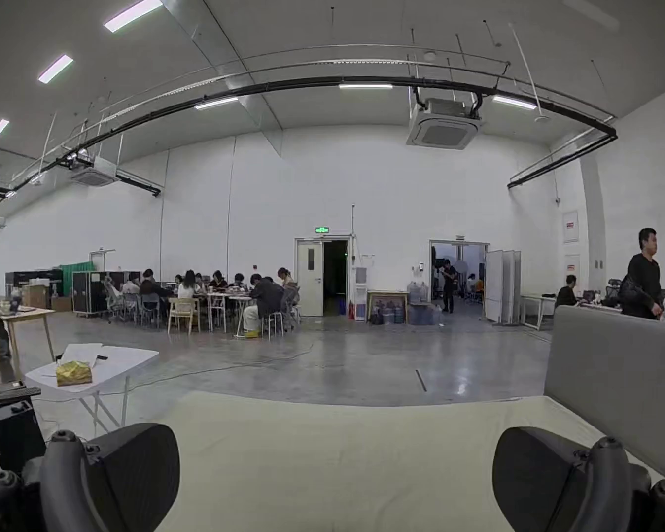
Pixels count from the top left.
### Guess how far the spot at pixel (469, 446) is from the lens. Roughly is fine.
Maybe 0.8 m.

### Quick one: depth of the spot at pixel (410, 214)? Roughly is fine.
It's about 7.2 m away.

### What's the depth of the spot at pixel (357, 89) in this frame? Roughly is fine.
Depth: 5.7 m.

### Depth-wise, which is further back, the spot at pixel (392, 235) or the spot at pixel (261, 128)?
It would be the spot at pixel (392, 235).

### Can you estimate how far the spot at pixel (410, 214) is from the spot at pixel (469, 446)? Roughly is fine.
~6.9 m

